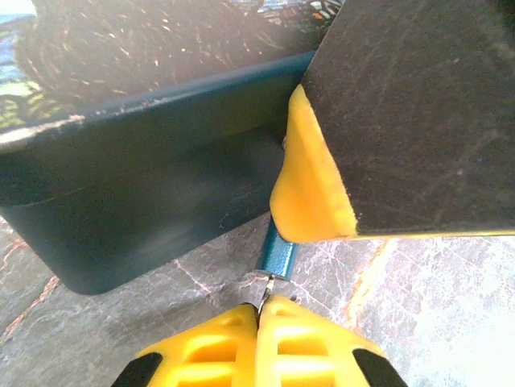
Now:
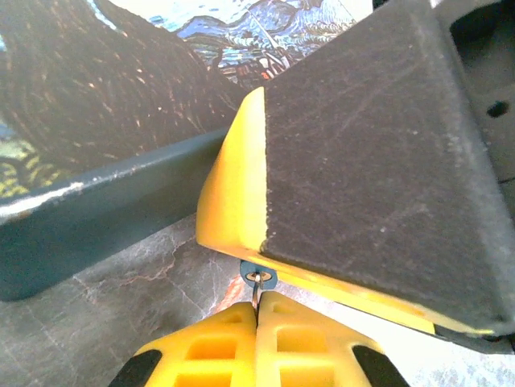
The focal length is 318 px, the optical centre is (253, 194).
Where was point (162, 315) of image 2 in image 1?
hidden
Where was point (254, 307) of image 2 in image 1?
on the gripper
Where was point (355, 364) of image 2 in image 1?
on the gripper
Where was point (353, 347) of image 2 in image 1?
on the gripper
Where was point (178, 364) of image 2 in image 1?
on the gripper
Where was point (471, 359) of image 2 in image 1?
out of view
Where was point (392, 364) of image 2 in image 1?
on the gripper
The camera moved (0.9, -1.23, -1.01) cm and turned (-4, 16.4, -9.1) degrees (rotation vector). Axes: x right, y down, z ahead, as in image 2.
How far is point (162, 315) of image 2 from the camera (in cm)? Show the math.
In image 1: hidden, so can't triangulate
Estimated depth ≈ 12.1 cm
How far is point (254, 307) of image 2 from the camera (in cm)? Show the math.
In image 1: it moves with the camera, so can't triangulate
Estimated depth ≈ 8.7 cm
